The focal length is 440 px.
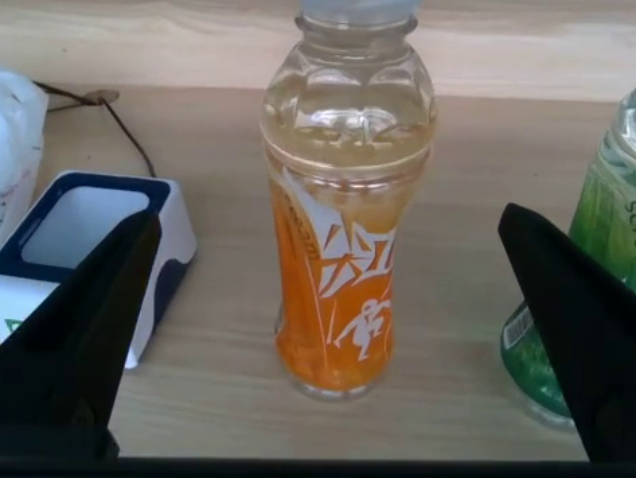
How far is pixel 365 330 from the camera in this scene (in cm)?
22.0

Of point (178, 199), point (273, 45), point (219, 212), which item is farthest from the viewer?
point (273, 45)

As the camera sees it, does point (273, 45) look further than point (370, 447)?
Yes

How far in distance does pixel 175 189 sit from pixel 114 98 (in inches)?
13.41

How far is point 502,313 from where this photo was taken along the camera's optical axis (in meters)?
0.324

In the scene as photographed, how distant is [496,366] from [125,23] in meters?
0.563

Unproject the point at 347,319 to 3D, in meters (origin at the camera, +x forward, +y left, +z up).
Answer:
(0.206, -0.014, -0.038)

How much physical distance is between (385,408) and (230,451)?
0.314ft

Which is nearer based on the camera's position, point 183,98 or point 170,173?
point 170,173

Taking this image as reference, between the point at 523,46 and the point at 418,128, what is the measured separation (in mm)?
457

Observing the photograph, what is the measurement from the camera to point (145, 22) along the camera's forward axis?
1.764 ft

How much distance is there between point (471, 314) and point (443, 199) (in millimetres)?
130

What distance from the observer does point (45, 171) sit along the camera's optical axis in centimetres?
44.6

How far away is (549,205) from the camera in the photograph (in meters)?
0.412

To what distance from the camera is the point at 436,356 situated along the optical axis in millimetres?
297

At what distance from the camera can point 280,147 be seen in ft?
0.493

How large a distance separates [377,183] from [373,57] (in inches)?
1.62

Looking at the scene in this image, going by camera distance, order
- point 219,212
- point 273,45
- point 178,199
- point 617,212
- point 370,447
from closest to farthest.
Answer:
point 617,212, point 370,447, point 178,199, point 219,212, point 273,45

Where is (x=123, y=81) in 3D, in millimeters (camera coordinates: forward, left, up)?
(590, 268, 217)

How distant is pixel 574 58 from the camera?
1.709 feet

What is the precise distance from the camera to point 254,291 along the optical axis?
0.334 m

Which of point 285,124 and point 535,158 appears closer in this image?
point 285,124

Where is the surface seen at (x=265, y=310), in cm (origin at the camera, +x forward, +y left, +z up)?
(32.1, 3.9, -5.2)
